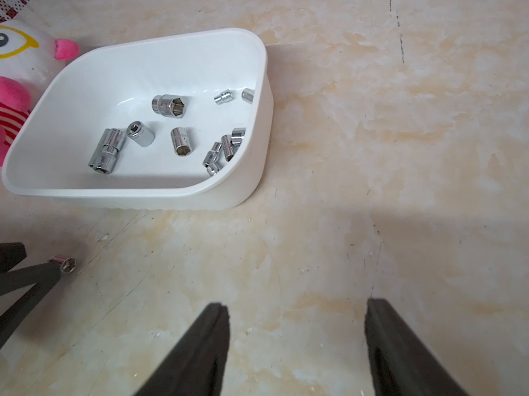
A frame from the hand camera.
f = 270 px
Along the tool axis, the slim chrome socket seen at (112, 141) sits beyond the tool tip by 8.9 in.
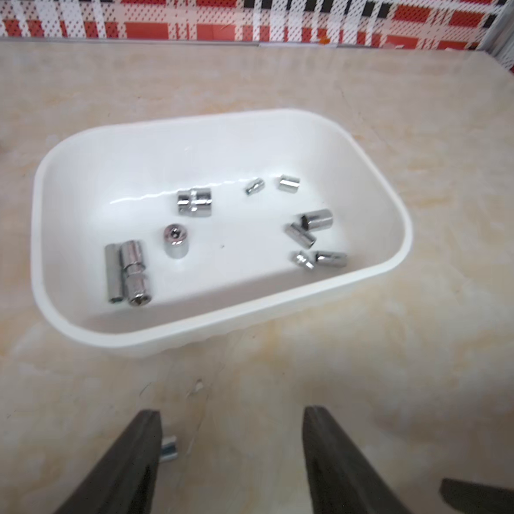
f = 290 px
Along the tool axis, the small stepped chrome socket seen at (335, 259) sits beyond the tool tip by 6.4 in.
